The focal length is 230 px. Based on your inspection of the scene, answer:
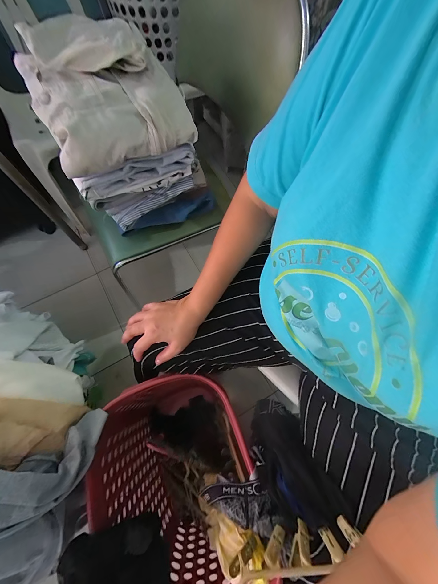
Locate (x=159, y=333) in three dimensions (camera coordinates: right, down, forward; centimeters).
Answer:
(-10.1, 7.0, 39.1)

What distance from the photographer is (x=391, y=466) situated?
34.0cm

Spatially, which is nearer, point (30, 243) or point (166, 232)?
point (166, 232)

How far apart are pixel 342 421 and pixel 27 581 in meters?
0.56

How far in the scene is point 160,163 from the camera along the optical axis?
0.42 meters

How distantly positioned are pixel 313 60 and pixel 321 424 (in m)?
0.49

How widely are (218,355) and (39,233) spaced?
3.458 feet

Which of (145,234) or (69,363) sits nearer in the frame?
(69,363)

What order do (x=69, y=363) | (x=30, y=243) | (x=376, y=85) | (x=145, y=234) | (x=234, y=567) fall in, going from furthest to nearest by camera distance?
(x=30, y=243), (x=145, y=234), (x=69, y=363), (x=234, y=567), (x=376, y=85)

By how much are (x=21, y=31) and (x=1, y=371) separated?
54.1cm

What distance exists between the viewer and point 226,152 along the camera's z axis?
49.09 inches

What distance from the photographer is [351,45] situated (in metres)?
0.18

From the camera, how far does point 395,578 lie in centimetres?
19.0

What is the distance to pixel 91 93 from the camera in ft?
1.11

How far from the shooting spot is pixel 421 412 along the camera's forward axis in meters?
0.18

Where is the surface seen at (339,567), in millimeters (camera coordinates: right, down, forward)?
(113, 259, 217)

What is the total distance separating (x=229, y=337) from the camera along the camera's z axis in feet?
1.38

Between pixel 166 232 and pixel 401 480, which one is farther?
pixel 166 232

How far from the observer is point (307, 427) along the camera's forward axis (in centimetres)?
42.3

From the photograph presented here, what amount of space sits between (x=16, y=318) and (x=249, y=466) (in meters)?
0.57

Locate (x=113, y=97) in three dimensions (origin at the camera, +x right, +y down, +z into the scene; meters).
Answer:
(-0.163, -0.299, 0.356)

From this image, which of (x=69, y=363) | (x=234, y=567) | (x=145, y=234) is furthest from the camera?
(x=145, y=234)

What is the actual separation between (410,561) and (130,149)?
1.872 feet
